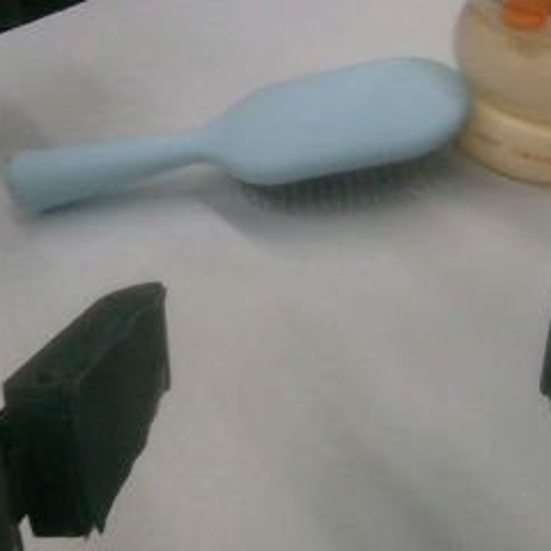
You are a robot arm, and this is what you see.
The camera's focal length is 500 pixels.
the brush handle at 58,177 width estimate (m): 0.023
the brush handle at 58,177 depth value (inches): 9.7
